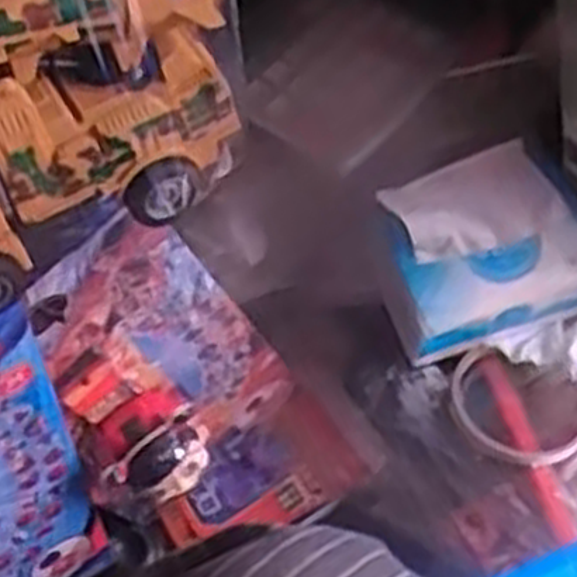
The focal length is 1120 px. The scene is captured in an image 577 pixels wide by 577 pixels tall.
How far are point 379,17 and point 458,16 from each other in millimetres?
44

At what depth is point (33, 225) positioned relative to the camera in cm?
40.1

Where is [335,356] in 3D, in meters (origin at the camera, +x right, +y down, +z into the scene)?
(0.031, 0.046, 0.755)

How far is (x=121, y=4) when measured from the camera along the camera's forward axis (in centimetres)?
37.0

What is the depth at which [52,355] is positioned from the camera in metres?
0.523

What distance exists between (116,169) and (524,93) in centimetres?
37.7

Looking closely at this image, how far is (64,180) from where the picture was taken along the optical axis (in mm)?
393

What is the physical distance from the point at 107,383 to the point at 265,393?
150 millimetres

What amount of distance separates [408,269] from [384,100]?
0.096 m

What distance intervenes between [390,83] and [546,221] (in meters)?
0.124

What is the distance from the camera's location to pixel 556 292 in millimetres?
650

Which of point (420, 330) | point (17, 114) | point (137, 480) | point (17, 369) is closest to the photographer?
point (17, 114)

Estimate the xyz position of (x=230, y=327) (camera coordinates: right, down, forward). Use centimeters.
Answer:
(-3.2, 2.1, 61.4)

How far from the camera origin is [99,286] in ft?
1.676

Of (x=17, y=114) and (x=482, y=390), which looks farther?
(x=482, y=390)

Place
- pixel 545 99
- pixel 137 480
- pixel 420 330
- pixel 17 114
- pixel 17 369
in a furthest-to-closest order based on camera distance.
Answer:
pixel 545 99 > pixel 420 330 > pixel 137 480 > pixel 17 369 > pixel 17 114

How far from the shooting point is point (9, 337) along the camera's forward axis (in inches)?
18.66

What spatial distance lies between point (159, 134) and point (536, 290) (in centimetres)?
31.6

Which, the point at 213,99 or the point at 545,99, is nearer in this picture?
the point at 213,99

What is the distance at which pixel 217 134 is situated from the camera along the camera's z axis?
16.28 inches

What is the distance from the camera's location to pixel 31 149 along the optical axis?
379 mm

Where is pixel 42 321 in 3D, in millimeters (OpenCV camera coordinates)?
(-109, 15, 492)

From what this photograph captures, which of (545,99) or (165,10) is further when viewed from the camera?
(545,99)
